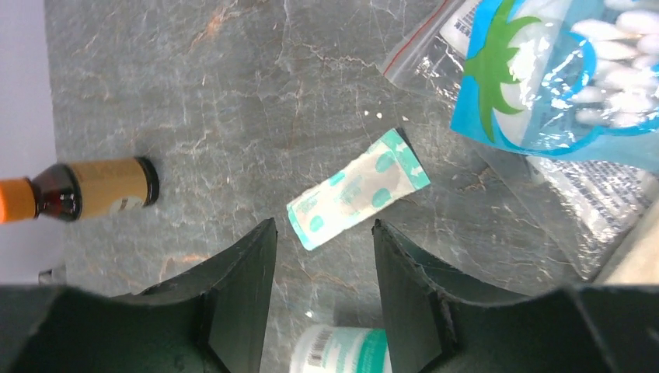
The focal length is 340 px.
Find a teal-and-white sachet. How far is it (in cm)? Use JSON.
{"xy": [383, 175], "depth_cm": 17.2}
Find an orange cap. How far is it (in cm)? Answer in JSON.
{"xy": [17, 196], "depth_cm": 21.2}
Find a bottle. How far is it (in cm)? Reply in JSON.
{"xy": [85, 189], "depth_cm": 23.8}
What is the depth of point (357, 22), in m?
0.169
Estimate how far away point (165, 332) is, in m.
0.051
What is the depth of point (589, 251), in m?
0.128
